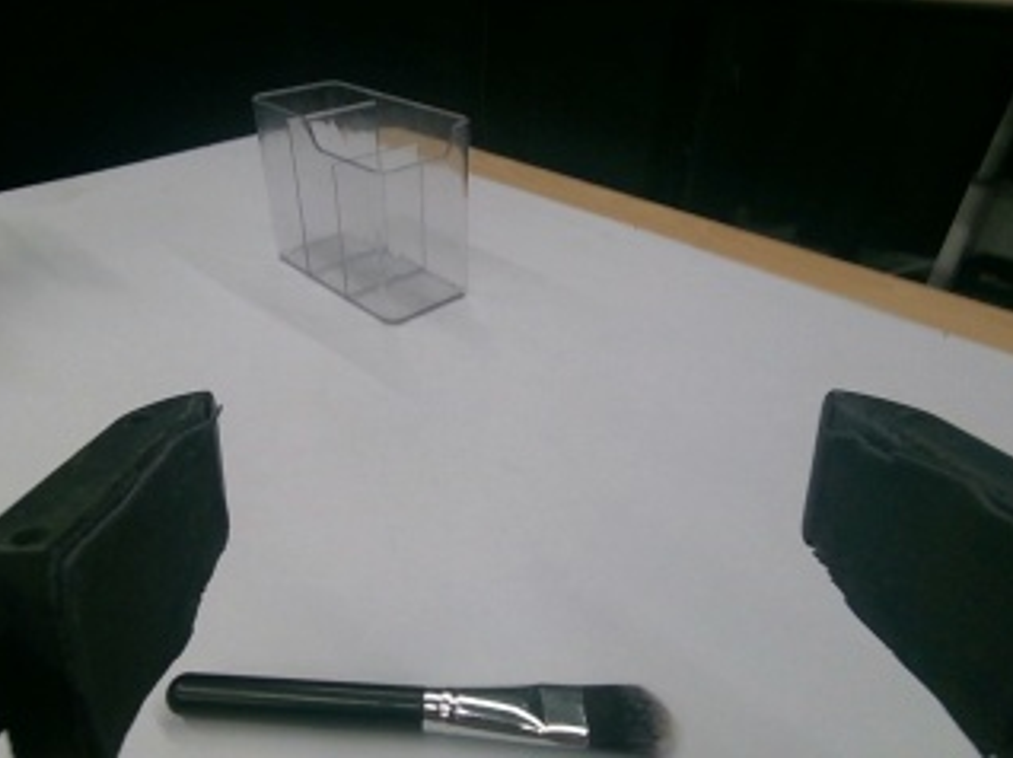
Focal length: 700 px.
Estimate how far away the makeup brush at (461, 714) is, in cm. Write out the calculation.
Real size ≈ 14.0 cm
Edges: (170, 706), (666, 720)
Size in pixels = sqrt((666 - 170)^2 + (720 - 706)^2) = 496 px
Distance from the camera = focal length * real size / size in pixels = 700 * 14.0 / 496 = 19.8 cm
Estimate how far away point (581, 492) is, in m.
0.277
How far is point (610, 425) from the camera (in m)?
0.313
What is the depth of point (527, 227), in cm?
49.8
